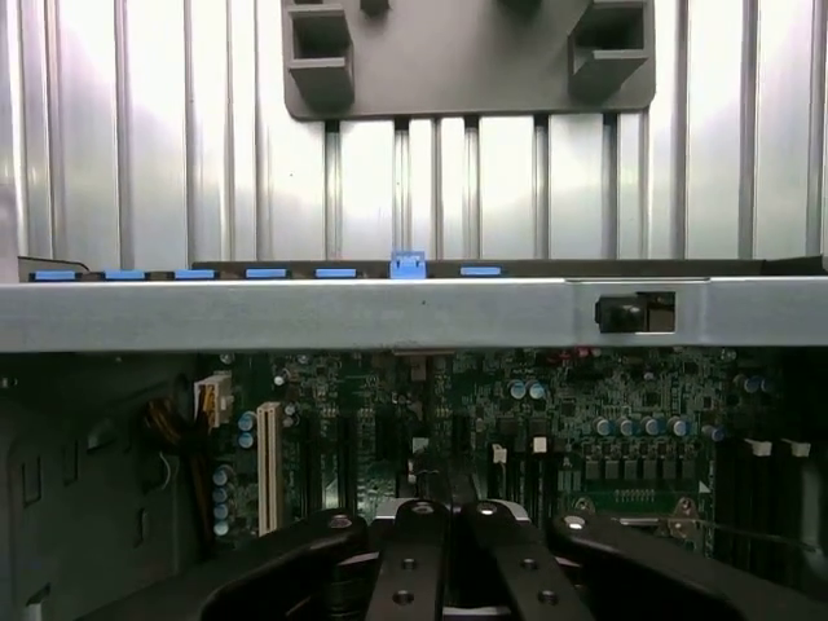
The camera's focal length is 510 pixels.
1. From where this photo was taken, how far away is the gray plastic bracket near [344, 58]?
0.273 m
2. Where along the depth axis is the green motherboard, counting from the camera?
0.274 m
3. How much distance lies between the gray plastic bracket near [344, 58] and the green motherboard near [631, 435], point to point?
0.256 m
